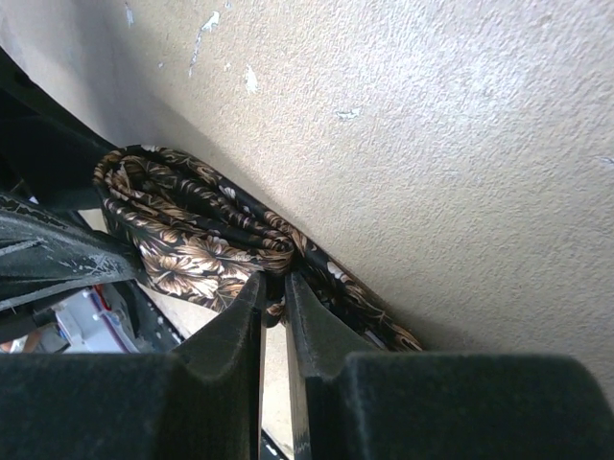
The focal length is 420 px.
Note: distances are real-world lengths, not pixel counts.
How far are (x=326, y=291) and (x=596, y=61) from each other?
0.299 ft

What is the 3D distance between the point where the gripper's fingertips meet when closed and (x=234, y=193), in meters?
0.035

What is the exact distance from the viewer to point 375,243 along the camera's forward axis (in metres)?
0.118

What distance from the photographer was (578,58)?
0.222 feet

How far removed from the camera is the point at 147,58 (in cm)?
16.0

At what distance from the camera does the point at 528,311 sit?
94 millimetres

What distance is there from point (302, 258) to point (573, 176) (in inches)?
3.24

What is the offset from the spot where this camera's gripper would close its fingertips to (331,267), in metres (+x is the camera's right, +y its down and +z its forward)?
(0.019, -0.006, -0.017)

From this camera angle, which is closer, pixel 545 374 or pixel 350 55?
pixel 545 374

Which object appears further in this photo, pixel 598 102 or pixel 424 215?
pixel 424 215

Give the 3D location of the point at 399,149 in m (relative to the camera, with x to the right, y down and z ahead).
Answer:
(0.021, -0.019, 0.098)

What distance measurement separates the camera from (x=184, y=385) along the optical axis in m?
0.038

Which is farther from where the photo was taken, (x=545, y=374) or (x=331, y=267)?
(x=331, y=267)

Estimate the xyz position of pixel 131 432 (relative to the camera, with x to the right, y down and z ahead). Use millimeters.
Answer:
(-13, 15, 30)

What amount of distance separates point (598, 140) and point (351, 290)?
7.5cm

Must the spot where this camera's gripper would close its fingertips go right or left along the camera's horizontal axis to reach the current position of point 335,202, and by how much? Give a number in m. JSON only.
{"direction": "right", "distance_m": 0.019}

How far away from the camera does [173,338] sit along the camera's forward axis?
32.1 cm

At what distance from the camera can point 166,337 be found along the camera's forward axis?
0.332 meters

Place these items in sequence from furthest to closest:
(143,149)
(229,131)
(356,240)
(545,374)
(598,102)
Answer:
(143,149) → (229,131) → (356,240) → (598,102) → (545,374)

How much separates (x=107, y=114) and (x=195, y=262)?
0.122 m

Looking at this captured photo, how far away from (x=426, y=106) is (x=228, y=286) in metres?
0.089

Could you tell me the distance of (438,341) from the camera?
0.118m

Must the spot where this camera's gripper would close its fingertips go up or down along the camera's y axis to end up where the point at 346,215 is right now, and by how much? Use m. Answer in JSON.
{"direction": "up", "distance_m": 0.022}

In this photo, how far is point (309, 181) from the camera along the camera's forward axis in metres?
0.125

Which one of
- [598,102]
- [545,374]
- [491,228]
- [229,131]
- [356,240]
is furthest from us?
[229,131]

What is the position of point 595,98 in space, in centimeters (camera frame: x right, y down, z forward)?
(4.5, -2.1, 6.8)
